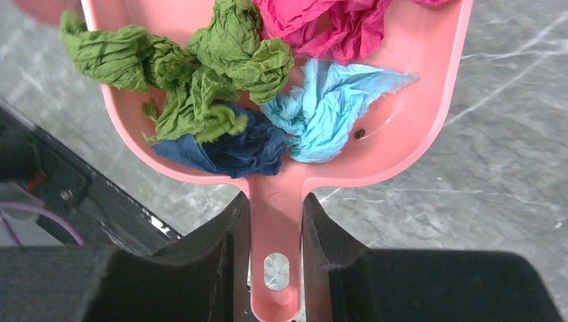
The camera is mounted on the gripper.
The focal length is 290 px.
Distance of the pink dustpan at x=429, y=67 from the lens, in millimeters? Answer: It's 123 mm away.
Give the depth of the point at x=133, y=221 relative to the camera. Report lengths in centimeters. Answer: 40.3 cm from the camera.
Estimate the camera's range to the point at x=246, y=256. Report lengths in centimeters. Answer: I'd estimate 11.9 cm.
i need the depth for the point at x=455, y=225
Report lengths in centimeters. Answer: About 32.6 cm from the camera.
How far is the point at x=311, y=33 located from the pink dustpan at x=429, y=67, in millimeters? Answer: About 52 mm, straight-line.
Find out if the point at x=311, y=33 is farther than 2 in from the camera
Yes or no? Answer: Yes
